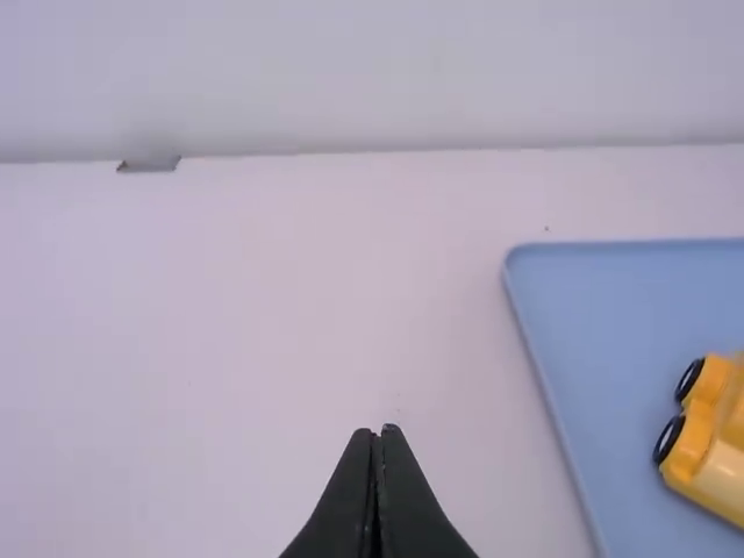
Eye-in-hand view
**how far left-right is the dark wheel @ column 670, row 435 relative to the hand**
My estimate is 152 millimeters to the right.

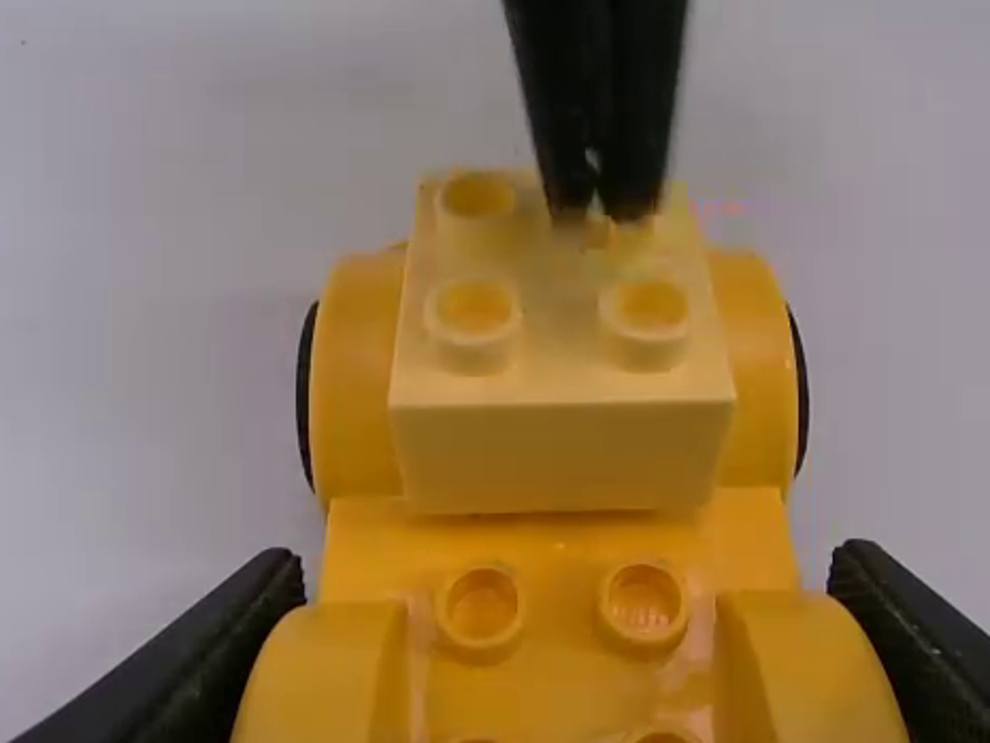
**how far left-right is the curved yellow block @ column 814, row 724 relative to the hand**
My estimate is 20 millimeters to the right.

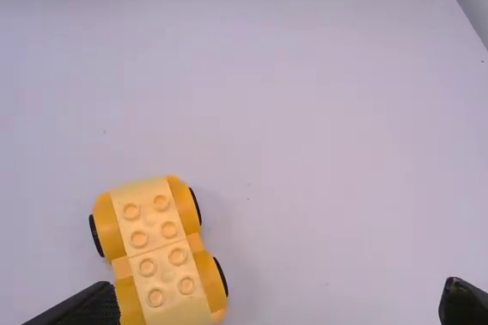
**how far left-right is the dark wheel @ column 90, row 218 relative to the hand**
My estimate is 105 millimeters to the left.

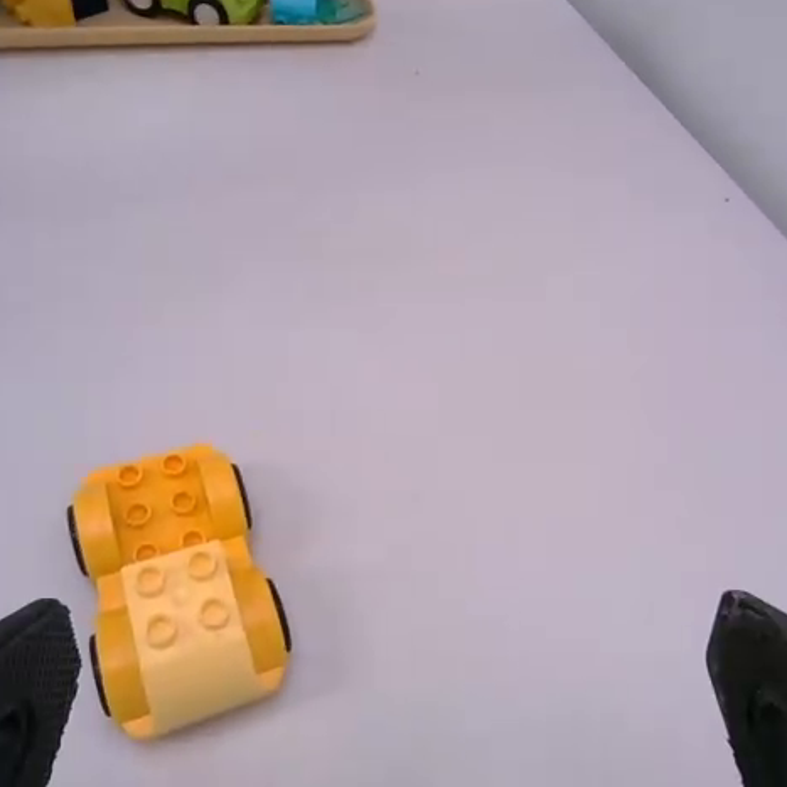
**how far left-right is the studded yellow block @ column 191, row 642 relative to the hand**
My estimate is 61 millimeters to the left.

